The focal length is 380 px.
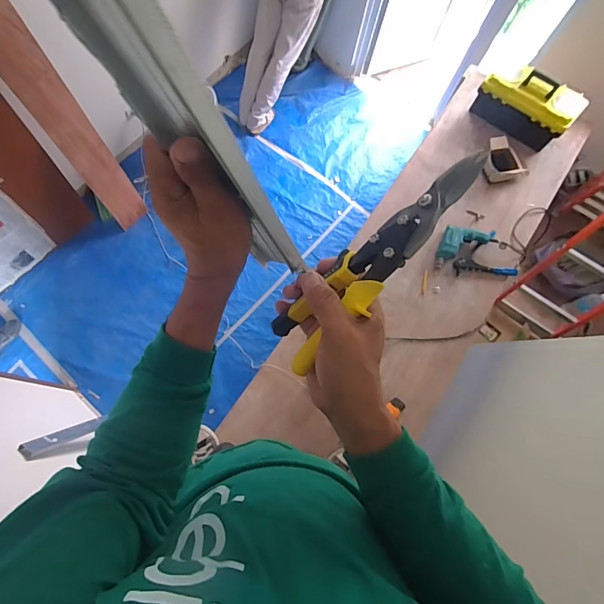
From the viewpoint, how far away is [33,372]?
2.00 meters

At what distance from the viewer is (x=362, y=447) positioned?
1.182 feet

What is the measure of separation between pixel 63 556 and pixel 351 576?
8.27 inches

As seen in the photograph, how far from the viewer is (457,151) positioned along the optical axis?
1867 millimetres

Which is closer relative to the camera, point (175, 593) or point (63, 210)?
point (175, 593)

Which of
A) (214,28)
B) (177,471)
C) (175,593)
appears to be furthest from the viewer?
(214,28)

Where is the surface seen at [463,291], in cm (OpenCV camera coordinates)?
(63.3, -4.9, 166.7)

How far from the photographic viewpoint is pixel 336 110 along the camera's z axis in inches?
104.84

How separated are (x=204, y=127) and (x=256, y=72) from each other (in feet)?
8.03

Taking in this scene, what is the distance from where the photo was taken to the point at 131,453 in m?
0.33

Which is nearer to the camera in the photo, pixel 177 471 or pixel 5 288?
pixel 177 471

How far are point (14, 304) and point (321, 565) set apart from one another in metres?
2.44

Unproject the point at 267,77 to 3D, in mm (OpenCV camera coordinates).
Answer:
(-229, -1355, 2272)

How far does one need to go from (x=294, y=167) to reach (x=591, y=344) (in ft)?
5.98

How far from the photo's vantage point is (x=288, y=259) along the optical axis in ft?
1.24

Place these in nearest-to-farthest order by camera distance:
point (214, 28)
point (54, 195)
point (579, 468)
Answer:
point (579, 468) → point (54, 195) → point (214, 28)

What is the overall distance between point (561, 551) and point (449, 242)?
1133 mm

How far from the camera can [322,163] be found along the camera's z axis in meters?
2.57

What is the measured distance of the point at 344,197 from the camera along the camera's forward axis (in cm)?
253.2

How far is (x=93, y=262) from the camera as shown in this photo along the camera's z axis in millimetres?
2182

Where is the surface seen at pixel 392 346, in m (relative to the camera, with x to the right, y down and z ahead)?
(0.327, 0.166, 1.533)

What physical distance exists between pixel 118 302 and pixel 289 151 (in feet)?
4.97

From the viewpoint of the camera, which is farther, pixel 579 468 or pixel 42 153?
pixel 42 153
